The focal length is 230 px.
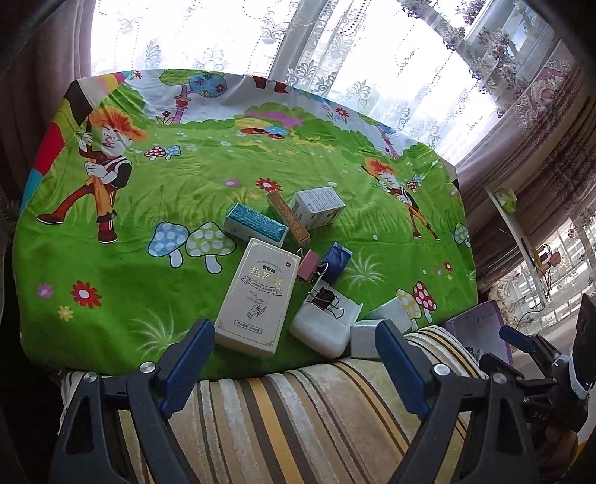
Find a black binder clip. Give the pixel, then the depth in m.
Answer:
[325,298], 0.239 m

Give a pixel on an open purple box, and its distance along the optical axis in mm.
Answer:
(481, 331), 469 mm

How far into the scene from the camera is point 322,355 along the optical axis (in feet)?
0.755

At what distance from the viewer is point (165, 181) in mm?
274

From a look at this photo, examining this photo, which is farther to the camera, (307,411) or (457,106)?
(457,106)

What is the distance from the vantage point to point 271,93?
48.5 centimetres

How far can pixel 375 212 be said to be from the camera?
0.403 metres

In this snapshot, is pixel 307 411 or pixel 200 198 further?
pixel 200 198

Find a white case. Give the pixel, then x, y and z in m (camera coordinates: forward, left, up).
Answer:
[324,328], at (0.222, -0.031, -0.071)

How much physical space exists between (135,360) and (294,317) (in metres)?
0.171

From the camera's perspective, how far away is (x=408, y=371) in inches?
2.91

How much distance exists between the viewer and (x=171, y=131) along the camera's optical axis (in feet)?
1.110

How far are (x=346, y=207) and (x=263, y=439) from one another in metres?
0.350

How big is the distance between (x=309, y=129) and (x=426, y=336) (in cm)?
50.2

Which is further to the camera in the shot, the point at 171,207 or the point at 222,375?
the point at 171,207

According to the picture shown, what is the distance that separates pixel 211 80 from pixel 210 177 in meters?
0.342

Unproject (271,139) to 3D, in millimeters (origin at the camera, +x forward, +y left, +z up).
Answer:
(423, 46, 240)

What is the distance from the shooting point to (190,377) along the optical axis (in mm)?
78

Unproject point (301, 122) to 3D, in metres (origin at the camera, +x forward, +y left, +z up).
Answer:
(0.502, -0.018, 0.337)

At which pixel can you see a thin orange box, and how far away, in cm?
(288, 216), 27.6 cm

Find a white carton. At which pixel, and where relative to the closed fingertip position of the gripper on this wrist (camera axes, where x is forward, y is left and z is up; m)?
[317,207], offset (0.157, -0.030, 0.099)

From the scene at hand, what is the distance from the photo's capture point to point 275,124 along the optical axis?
18.40 inches

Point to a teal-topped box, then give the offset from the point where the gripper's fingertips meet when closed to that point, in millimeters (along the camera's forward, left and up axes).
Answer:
(255, 223), offset (123, 43, 73)
